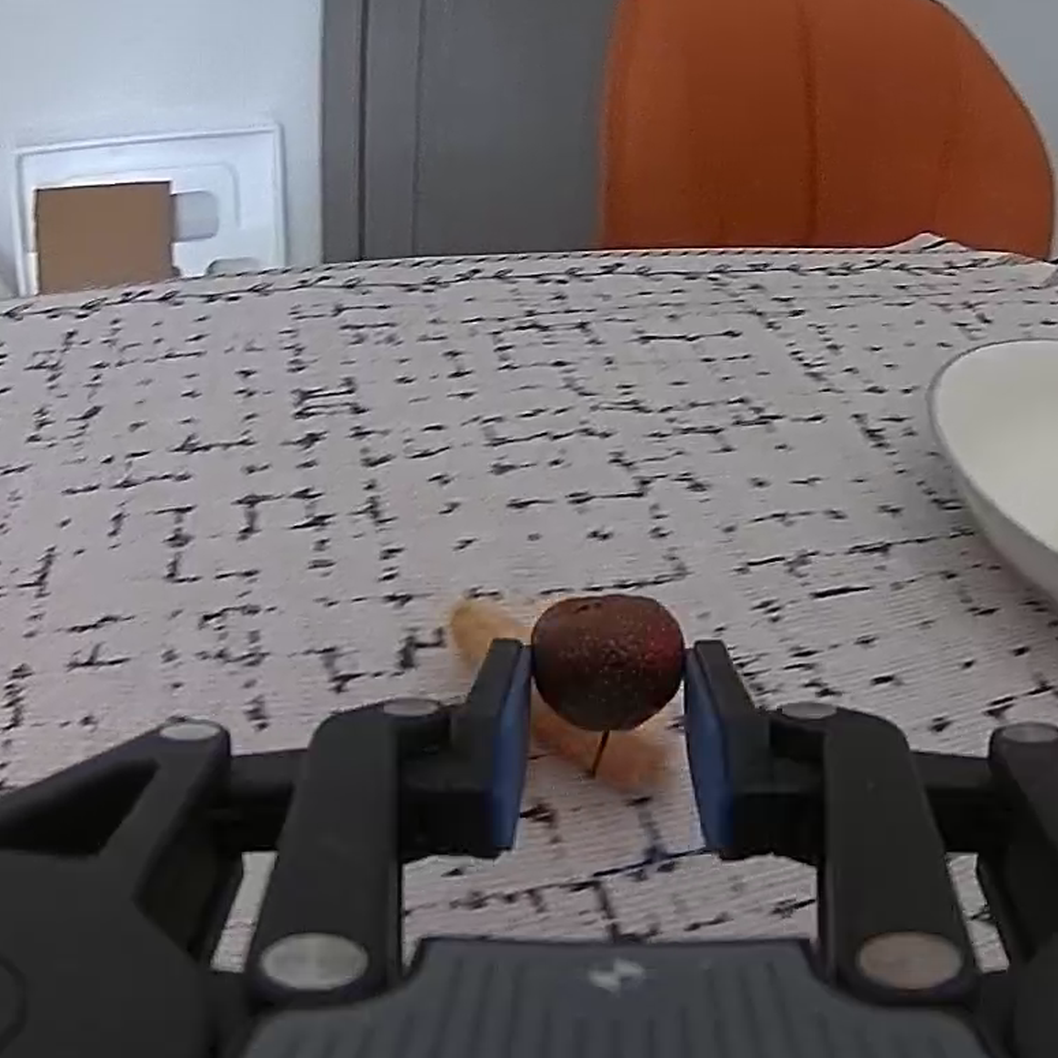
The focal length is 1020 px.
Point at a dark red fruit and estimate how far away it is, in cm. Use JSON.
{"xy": [605, 655], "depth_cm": 14.4}
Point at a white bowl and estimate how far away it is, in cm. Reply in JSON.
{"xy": [1014, 415], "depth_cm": 38.6}
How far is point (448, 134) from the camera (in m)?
1.673
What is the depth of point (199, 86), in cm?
150.0
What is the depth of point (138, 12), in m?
1.408
